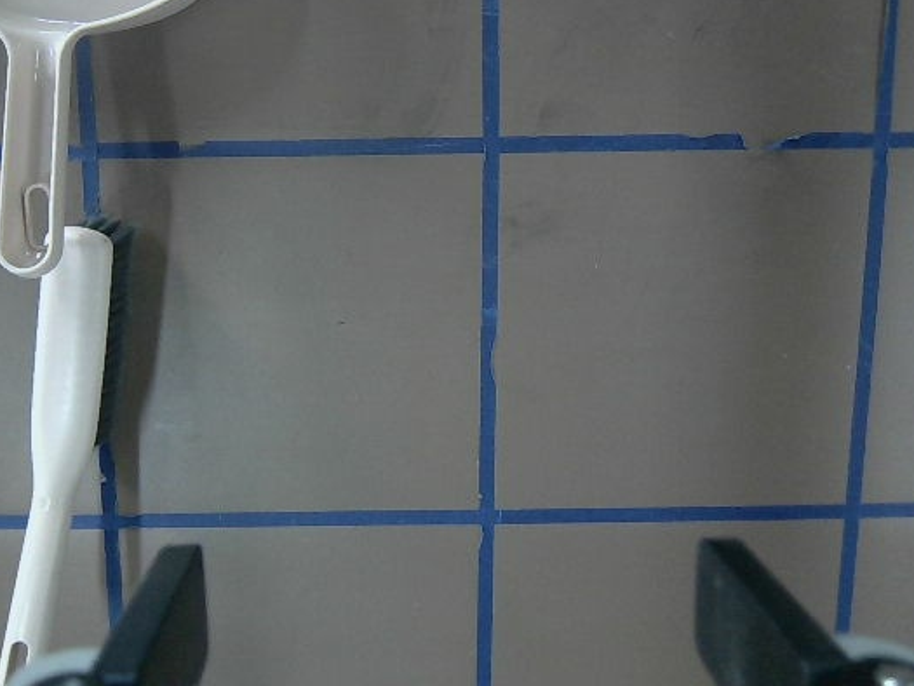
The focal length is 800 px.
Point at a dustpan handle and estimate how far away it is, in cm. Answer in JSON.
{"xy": [37, 103], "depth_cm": 41.6}
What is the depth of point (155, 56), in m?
0.480
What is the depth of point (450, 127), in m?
0.486
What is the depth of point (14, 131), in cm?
40.8
